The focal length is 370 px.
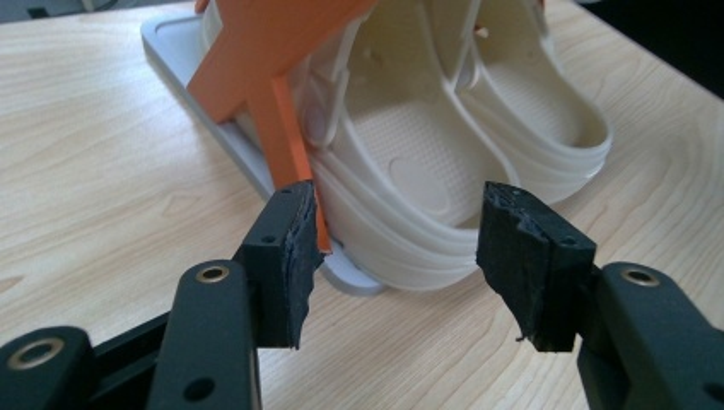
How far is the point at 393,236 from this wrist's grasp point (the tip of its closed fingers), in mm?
51

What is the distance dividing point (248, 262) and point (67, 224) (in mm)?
165

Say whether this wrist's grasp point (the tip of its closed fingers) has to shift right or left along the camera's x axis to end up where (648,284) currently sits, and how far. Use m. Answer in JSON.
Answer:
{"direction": "right", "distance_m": 0.042}

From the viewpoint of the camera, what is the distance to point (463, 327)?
204 mm

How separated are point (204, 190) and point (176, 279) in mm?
55

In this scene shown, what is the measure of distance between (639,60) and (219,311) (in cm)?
59.5

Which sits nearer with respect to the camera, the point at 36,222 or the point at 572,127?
the point at 36,222

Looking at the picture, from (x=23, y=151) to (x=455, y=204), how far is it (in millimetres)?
235

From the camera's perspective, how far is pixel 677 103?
42.7 centimetres

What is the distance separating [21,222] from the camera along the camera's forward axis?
179 mm

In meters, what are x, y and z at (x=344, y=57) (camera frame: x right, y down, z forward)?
(-0.007, -0.060, 0.151)

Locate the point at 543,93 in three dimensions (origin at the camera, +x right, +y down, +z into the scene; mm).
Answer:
(127, -78, 258)

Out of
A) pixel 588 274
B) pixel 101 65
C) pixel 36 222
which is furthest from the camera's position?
pixel 101 65

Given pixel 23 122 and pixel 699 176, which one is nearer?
pixel 23 122

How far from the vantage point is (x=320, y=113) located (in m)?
0.168

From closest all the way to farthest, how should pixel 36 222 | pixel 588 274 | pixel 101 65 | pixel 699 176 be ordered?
1. pixel 588 274
2. pixel 36 222
3. pixel 101 65
4. pixel 699 176

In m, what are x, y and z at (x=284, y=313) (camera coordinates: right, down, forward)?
(-0.016, 0.023, 0.078)

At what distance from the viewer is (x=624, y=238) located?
0.905ft

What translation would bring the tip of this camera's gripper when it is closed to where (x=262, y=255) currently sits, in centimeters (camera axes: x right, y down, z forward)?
(-3.0, 0.3, -3.8)

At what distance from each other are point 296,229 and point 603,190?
30.5 cm

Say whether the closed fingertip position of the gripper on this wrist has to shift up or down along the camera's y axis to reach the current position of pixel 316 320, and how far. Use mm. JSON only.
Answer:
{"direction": "down", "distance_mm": 50}

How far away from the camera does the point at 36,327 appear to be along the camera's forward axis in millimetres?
156

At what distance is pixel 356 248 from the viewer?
0.184 metres

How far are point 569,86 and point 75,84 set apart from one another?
0.321 metres

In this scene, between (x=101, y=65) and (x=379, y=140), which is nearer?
(x=379, y=140)

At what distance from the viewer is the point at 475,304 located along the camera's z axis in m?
0.213

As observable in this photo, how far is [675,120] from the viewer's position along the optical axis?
0.401 metres
